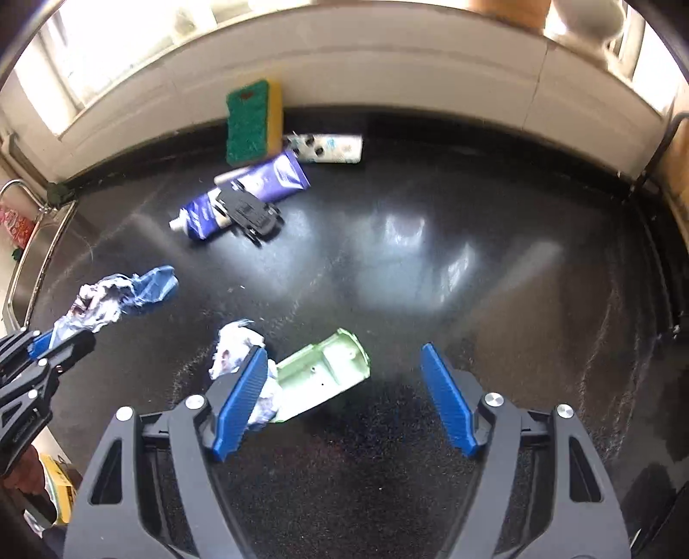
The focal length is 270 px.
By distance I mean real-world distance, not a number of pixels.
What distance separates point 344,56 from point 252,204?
184 millimetres

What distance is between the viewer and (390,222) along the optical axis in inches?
9.00

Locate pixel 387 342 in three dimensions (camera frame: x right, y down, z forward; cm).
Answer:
(2.9, 4.4, 18.8)

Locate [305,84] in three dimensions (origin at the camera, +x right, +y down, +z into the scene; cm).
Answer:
(-4.6, -22.5, 23.6)

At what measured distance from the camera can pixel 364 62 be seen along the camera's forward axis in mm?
203

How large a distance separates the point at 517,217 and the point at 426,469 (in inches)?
9.49

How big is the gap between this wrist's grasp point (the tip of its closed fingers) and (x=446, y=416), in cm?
6.0

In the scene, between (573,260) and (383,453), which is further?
(573,260)

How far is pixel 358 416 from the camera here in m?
0.168

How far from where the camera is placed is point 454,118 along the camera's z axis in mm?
235

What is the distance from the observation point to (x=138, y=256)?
0.817 ft

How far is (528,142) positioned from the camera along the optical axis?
224 millimetres

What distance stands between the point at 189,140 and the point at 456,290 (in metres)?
0.403

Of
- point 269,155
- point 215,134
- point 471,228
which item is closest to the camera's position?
point 471,228

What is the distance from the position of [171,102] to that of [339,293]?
362 millimetres

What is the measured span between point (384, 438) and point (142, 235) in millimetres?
352

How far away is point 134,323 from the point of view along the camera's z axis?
21.3cm

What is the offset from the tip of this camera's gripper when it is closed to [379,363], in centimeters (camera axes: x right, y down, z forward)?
(2.2, 2.2, 5.3)

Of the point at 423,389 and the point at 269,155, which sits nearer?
the point at 423,389

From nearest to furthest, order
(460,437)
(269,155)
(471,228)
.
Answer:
1. (460,437)
2. (471,228)
3. (269,155)

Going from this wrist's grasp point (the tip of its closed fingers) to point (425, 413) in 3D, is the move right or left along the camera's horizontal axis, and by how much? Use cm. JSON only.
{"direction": "right", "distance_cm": 5.4}

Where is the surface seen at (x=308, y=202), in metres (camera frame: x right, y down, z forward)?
(-0.037, -0.077, 0.247)

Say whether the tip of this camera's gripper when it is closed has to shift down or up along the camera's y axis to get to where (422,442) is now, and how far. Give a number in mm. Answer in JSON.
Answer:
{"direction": "down", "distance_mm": 75}

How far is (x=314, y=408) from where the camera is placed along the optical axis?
6.79 inches

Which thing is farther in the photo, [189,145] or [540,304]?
[189,145]

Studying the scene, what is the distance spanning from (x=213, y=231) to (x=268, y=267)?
3.07 inches

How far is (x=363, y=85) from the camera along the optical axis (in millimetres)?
230
